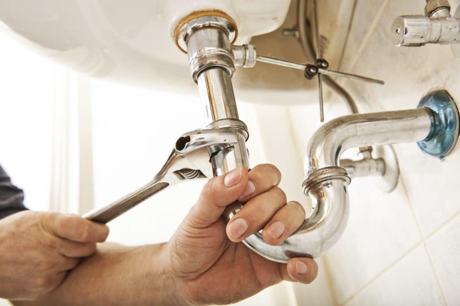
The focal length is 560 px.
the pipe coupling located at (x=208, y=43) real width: 5.4 cm
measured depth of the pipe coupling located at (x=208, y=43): 54.2 cm
